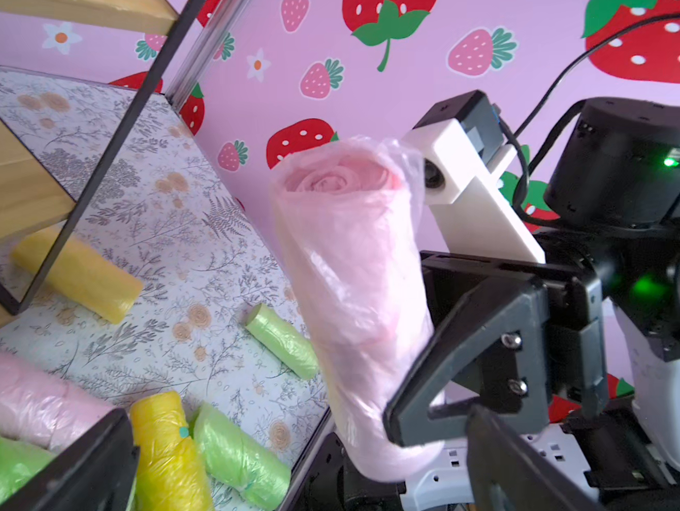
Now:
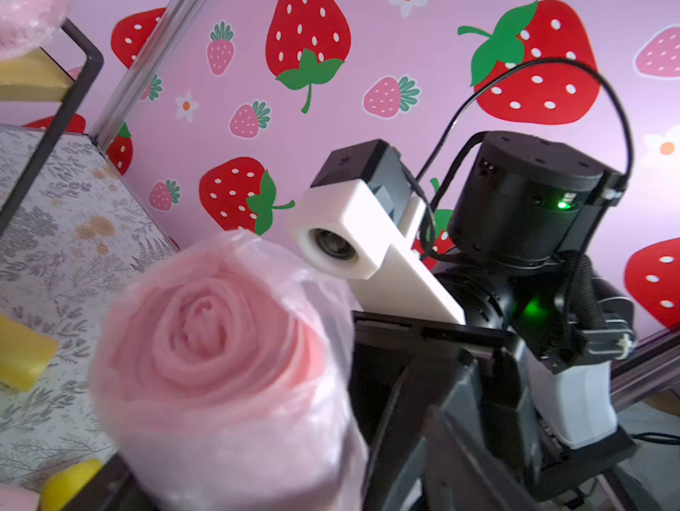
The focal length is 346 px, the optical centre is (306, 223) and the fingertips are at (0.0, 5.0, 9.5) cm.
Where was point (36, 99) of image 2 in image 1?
[145, 30]
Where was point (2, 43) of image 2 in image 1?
out of view
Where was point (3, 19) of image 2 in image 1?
out of view
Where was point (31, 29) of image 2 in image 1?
out of view
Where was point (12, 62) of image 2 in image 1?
out of view
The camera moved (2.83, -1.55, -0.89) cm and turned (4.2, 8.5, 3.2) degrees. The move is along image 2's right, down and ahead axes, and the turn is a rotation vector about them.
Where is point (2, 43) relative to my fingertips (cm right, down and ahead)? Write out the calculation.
Match in image 1: out of view, so can't triangulate
Estimated depth ≈ 16.0 cm
Right of the camera ≈ -14.0 cm
Down from the camera ≈ -7.8 cm
Offset = (right, down, depth) - fingertips = (-14.0, -7.8, 16.0) - (0.0, 5.0, 9.5) = (-14.0, -12.8, 6.5) cm
Between the fingers? no
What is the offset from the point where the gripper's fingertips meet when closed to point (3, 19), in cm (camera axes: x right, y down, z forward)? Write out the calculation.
Match in image 1: out of view, so can't triangulate
Estimated depth ≈ 15.4 cm
Right of the camera ≈ -13.5 cm
Down from the camera ≈ -8.5 cm
Offset = (right, down, depth) - fingertips = (-13.5, -8.5, 15.4) - (0.0, 5.0, 9.5) = (-13.5, -13.5, 5.9) cm
Between the fingers? no
